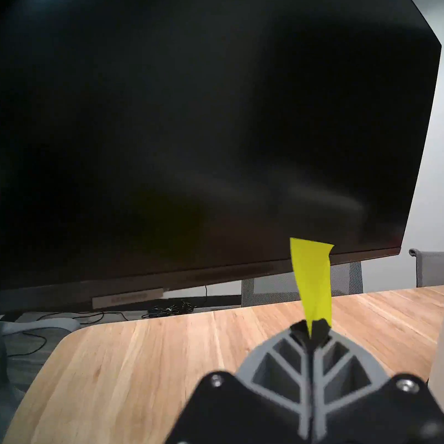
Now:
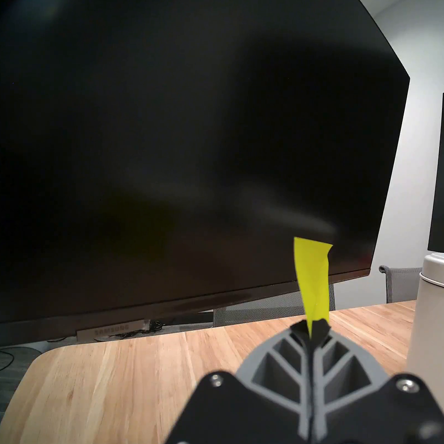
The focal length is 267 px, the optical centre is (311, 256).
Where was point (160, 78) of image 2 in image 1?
[174, 38]
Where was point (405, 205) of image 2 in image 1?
[437, 187]
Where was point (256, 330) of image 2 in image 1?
[282, 311]
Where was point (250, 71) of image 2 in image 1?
[268, 31]
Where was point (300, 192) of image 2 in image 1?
[325, 161]
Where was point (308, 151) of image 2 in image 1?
[333, 116]
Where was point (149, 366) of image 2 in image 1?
[177, 344]
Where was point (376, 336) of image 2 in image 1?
[405, 320]
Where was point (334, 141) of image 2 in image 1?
[361, 107]
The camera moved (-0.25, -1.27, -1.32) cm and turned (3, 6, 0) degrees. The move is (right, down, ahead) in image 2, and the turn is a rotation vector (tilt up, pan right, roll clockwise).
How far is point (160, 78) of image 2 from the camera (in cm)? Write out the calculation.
Same point in image 1: (174, 38)
Lens distortion: too large to triangulate
Estimated depth ≈ 14.4 cm
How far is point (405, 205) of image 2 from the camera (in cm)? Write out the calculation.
Same point in image 1: (437, 187)
Lens distortion: small
Corrected for the turn = (437, 187) rotated by (-3, -6, 0) degrees = (403, 204)
Parallax in x = 403 - 405 = -2 px, too small to triangulate
Estimated depth ≈ 184.5 cm
